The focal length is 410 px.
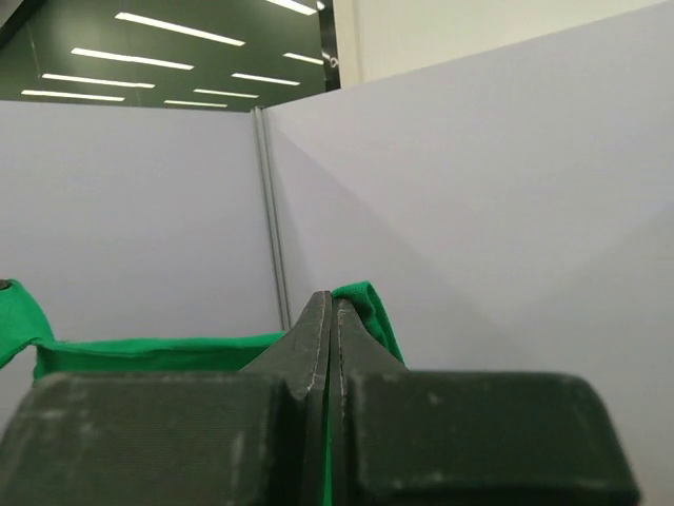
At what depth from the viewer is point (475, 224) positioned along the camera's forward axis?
83.6cm

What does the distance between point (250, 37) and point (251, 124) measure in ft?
5.990

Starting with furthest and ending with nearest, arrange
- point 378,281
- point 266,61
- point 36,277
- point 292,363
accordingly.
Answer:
point 266,61 → point 378,281 → point 36,277 → point 292,363

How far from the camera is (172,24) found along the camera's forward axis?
2679 millimetres

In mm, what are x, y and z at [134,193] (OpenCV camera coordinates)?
(-455, -131, 913)

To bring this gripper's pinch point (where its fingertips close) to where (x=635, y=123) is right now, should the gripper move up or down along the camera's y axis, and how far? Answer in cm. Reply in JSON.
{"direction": "up", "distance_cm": 22.0}

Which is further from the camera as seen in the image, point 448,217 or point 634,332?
point 448,217

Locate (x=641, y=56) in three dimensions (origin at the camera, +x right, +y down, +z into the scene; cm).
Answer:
(45.9, -29.6, 61.8)

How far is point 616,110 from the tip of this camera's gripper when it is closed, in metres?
0.715

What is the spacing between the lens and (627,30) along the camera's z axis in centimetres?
62.0

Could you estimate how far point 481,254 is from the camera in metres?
0.842

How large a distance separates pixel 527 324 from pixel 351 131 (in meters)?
0.573

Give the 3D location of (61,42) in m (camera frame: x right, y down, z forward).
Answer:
(-1.979, -1.497, 2.914)

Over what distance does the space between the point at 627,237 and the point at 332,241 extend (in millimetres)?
644

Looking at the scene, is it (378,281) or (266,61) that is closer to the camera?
(378,281)

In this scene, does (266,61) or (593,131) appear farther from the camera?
(266,61)

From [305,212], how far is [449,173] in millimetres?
423

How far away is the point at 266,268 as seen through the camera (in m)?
1.213

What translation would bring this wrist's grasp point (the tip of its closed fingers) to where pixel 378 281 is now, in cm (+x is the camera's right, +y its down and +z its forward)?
(10.2, 5.5, 87.3)

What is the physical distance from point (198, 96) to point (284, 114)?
1989 mm

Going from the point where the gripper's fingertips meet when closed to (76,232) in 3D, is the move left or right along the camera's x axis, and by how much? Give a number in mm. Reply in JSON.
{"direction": "left", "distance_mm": 533}

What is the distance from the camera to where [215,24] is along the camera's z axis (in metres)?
2.635

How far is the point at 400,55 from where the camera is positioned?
1.071 metres

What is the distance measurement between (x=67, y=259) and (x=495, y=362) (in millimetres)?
904

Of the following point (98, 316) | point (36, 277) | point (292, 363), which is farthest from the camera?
point (98, 316)

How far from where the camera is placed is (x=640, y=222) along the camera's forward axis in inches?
26.10

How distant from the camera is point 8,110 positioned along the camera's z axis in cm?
74.0
